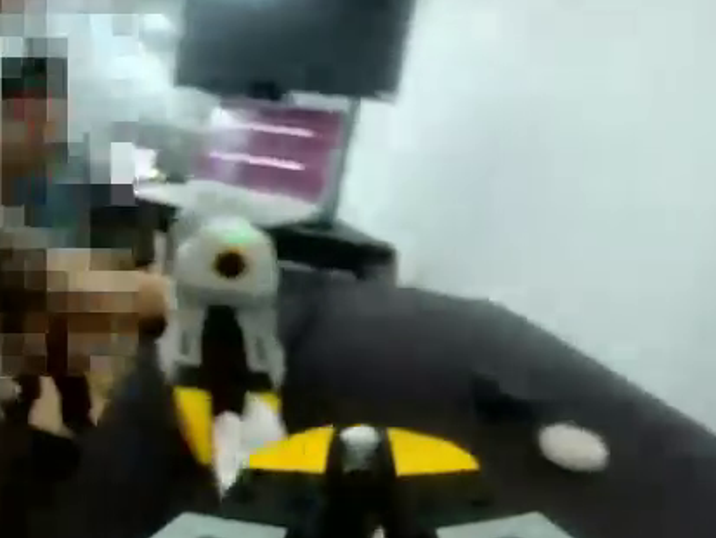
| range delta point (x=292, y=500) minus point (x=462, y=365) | -37.2 cm. |
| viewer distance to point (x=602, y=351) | 55.0 cm. |
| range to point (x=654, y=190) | 46.5 cm. |
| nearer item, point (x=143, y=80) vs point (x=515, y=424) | Point (x=515, y=424). |
